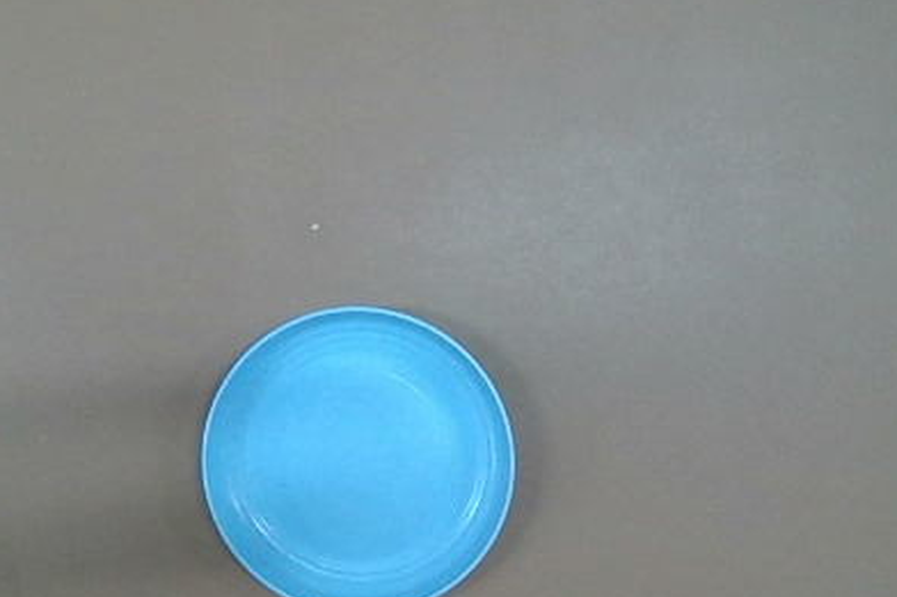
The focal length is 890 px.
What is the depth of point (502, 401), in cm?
55.6
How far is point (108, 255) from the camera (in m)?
0.58
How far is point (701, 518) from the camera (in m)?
0.57
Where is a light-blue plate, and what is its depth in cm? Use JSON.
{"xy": [360, 444], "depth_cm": 57.4}
